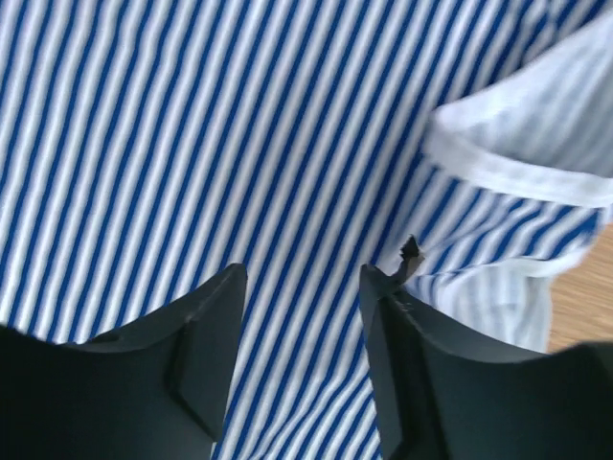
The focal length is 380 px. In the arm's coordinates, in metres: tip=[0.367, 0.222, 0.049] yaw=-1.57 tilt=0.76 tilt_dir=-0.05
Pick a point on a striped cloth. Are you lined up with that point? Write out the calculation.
Striped cloth: pixel (184, 138)
Going straight down, the gripper lands at: (298, 259)
Error right in the picture ≈ -0.052 m
Error up in the picture ≈ 0.057 m
Picture right, in the arm's axes = (cos(yaw), sin(yaw)) = (cos(-1.57), sin(-1.57)) = (0.001, -1.000)
Picture up, in the arm's axes = (-sin(yaw), cos(yaw)) = (1.000, 0.001)
Move = error right × picture right + error up × picture up = -0.052 × (0.001, -1.000) + 0.057 × (1.000, 0.001) = (0.057, 0.052) m
Goal = tip + move = (0.367, 0.222) + (0.057, 0.052) = (0.424, 0.274) m
Distance to move = √(0.057² + 0.052²) = 0.077 m
Lined up (within 0.02 m)? 0.077 ≥ 0.02, so no
